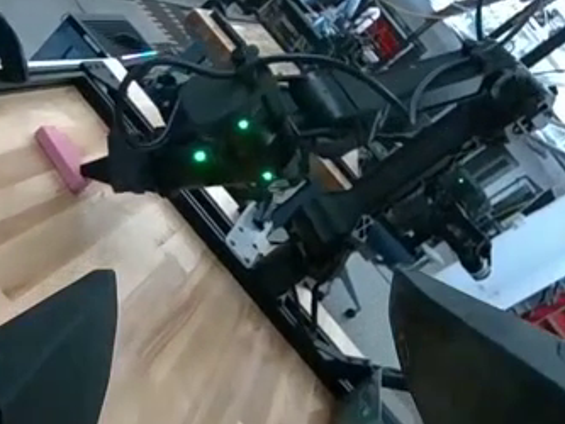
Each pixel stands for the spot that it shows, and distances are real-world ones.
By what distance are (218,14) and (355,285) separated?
2.406 m

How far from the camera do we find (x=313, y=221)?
712 mm

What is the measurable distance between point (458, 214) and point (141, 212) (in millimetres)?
1443

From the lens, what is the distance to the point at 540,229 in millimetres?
4986

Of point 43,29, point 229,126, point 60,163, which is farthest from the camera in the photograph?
point 43,29

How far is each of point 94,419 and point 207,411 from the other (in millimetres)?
448

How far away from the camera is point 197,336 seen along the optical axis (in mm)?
570

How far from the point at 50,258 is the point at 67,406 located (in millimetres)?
417

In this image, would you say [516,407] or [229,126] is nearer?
[516,407]

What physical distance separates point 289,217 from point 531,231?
474.4cm

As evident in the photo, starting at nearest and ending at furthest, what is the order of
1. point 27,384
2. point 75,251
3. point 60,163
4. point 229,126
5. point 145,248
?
point 27,384 → point 229,126 → point 75,251 → point 60,163 → point 145,248

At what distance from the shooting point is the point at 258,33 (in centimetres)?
230.3

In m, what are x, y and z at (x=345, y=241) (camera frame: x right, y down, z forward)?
(0.076, 0.037, 0.710)

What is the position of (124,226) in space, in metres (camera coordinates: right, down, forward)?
(-0.172, 0.016, 0.583)

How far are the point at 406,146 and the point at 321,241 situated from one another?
0.155 m

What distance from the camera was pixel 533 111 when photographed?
575 millimetres

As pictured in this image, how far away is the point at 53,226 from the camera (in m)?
0.484

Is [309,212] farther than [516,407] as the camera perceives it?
Yes

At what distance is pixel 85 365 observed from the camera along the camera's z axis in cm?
8.3

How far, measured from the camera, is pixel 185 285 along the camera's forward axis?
613 mm

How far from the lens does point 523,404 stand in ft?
0.243

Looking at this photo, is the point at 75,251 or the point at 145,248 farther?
the point at 145,248

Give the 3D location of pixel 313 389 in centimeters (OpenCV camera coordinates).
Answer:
(3.6, 22.3, 70.8)
